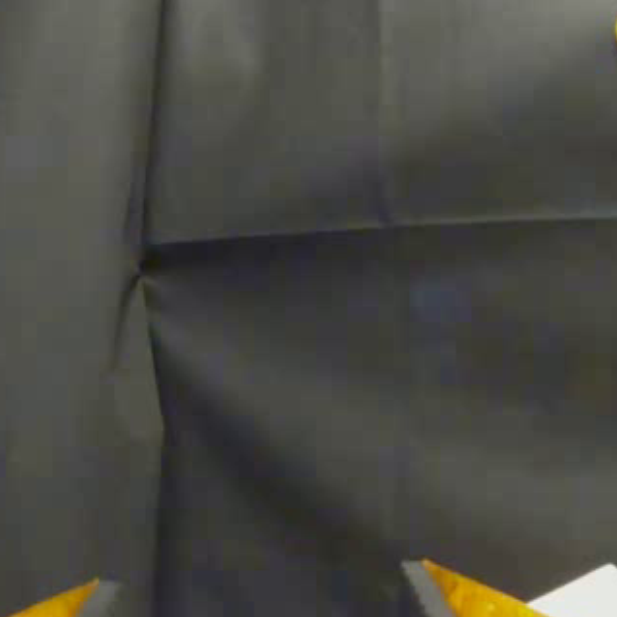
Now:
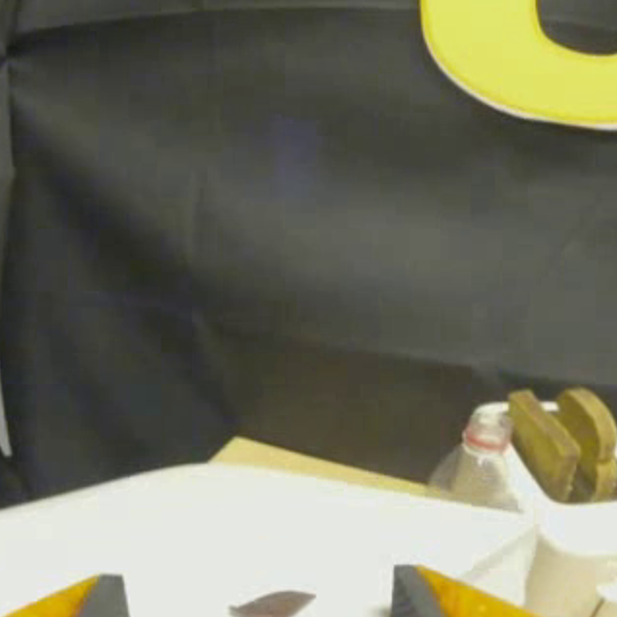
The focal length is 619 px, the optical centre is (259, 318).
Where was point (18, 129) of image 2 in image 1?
[164, 371]
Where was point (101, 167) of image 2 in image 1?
[277, 419]
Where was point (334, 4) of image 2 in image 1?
[562, 216]
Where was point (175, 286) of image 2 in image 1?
[374, 559]
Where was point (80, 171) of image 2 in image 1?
[250, 421]
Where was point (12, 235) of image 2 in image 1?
[167, 485]
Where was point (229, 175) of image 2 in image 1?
[443, 436]
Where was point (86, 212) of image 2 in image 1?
[260, 469]
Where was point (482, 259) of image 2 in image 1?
out of view
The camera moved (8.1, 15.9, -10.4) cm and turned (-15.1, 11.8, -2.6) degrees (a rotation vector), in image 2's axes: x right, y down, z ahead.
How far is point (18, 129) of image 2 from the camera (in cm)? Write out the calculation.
Same point in image 1: (164, 371)
Lens distortion: too large to triangulate
Estimated depth ≈ 74.8 cm
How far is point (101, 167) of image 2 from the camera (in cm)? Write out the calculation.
Same point in image 1: (277, 419)
Lens distortion: too large to triangulate
Estimated depth ≈ 71.8 cm
